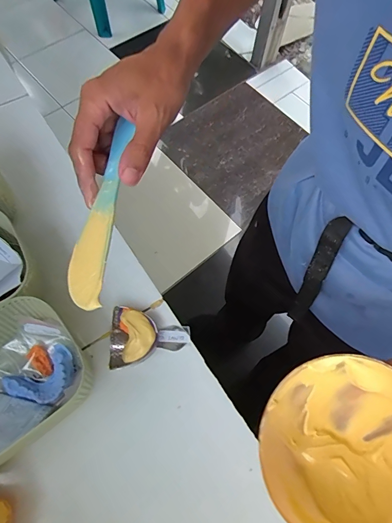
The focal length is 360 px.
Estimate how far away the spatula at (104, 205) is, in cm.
27.0
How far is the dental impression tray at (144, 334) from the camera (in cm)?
40.0
